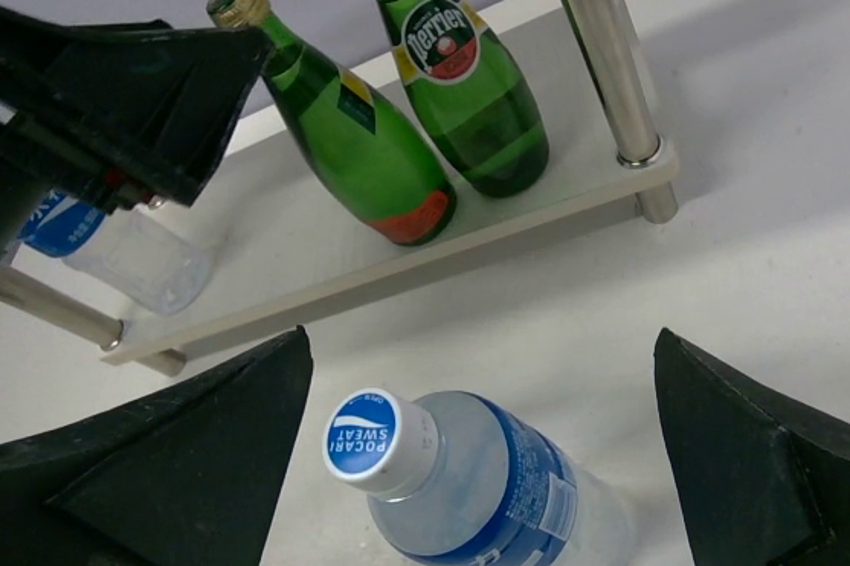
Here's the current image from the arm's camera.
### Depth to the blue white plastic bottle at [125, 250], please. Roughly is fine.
about 441 millimeters

